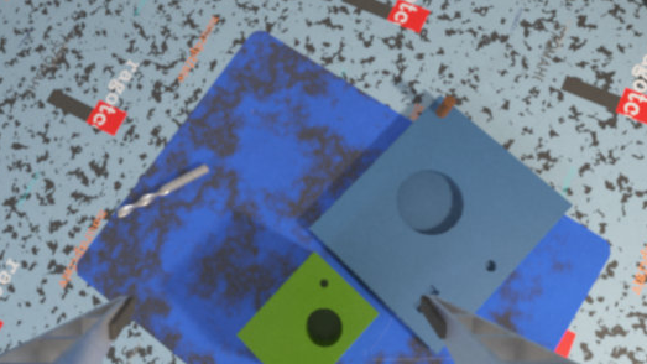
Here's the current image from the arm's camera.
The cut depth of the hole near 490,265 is 0.5 cm.
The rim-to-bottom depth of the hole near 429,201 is 0.8 cm.
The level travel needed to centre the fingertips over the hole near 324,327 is 2.8 cm.
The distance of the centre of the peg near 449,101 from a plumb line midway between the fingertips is 17.5 cm.
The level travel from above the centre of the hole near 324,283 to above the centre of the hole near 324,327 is 2.8 cm.
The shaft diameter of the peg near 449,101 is 0.9 cm.
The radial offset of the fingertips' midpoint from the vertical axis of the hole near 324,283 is 1.4 cm.
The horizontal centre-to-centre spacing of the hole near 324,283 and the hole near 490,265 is 12.4 cm.
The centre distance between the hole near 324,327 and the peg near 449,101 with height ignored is 18.7 cm.
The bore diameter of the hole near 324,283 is 0.6 cm.
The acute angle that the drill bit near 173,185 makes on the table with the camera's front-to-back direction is 63°.
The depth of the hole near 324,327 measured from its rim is 2.8 cm.
